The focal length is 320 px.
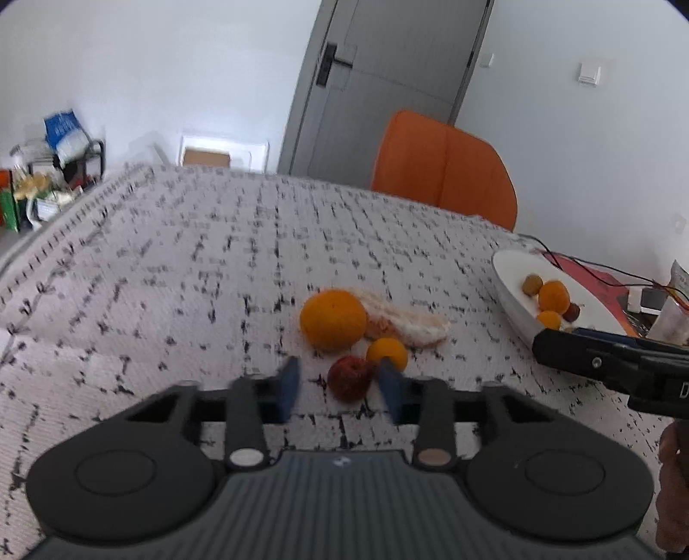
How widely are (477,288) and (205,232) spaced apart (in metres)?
0.271

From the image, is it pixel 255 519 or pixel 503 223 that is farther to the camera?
pixel 503 223

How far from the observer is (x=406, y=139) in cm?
67.5

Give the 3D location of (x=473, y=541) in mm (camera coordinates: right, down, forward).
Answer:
(21, 40, 36)

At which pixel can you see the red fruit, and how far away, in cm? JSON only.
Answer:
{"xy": [350, 379], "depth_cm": 15.6}

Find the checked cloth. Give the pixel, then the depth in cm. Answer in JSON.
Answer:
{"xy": [172, 280], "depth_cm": 19.6}

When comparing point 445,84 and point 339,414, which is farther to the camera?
point 445,84

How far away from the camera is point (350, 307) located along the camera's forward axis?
18.5cm

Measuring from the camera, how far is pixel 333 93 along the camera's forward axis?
1383mm

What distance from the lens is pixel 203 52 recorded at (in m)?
1.128

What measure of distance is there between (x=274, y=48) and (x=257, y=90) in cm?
23.4

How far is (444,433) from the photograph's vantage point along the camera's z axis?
68 millimetres

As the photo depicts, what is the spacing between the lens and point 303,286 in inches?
9.09

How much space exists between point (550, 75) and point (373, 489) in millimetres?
1494

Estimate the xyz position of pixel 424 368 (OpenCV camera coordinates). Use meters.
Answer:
(0.055, 0.053, 0.201)

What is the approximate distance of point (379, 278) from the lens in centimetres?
26.8

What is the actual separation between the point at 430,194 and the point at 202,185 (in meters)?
0.594

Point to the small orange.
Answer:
(387,350)

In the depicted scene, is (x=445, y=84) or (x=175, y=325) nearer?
(x=175, y=325)

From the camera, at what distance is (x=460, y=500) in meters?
0.046
